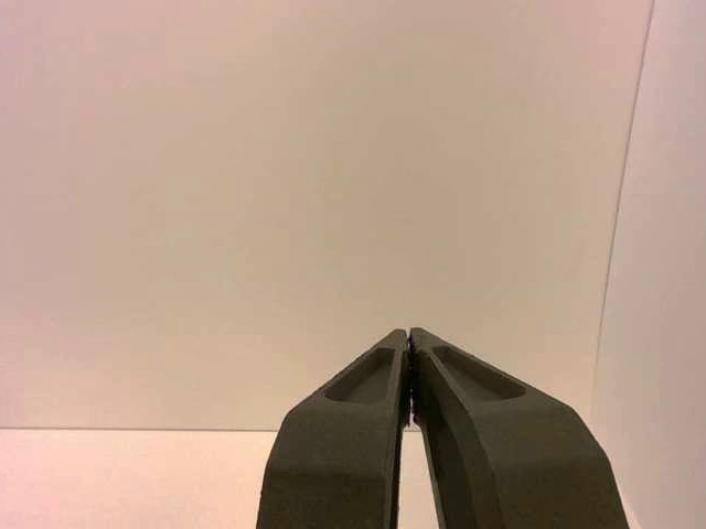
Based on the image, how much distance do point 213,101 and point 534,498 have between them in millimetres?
548

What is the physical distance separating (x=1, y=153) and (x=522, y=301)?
2.129 feet

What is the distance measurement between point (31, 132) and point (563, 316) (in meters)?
0.679

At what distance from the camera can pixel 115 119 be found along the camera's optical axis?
1.803 ft

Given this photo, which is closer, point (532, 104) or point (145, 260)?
point (532, 104)

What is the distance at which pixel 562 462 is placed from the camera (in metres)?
0.068

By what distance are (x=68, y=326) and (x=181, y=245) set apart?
0.197 meters

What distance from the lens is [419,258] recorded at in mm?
577

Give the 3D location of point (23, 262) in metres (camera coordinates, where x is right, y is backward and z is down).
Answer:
(-0.410, -0.610, -0.002)

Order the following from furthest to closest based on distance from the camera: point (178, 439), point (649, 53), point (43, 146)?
point (178, 439)
point (43, 146)
point (649, 53)

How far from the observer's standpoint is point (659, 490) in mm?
521

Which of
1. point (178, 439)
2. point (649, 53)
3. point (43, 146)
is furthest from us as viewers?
point (178, 439)

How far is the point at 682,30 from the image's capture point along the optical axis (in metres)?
0.443

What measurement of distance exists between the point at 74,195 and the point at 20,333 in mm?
212

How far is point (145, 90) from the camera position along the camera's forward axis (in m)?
0.537

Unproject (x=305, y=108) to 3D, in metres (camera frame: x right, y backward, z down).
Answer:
(-0.053, -0.530, -0.175)

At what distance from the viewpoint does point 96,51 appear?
527 millimetres

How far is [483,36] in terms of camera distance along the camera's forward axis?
0.490 metres

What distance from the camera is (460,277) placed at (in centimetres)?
58.2

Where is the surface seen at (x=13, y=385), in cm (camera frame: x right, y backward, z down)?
(-46.3, -67.1, 16.6)

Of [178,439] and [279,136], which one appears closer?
[279,136]

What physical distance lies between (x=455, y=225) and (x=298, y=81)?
0.244 meters

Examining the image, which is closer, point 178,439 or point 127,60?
point 127,60
